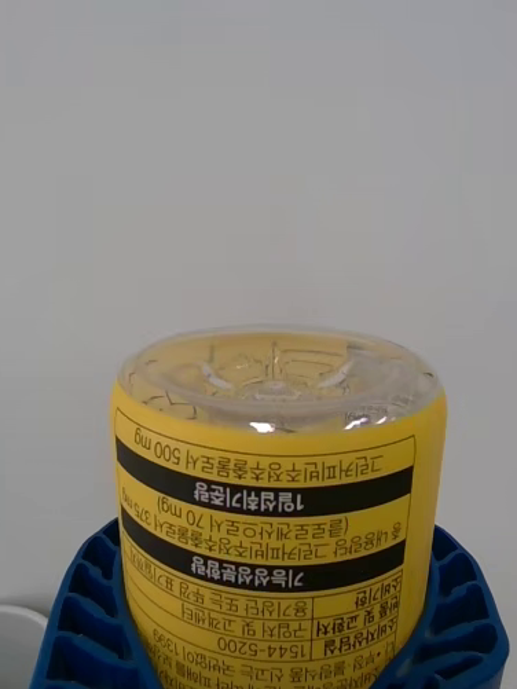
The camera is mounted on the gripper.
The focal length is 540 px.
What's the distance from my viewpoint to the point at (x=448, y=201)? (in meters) Estimated at 0.31m.
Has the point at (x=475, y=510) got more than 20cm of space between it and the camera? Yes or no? yes
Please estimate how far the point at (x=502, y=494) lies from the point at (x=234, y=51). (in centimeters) About 35cm, straight-line.
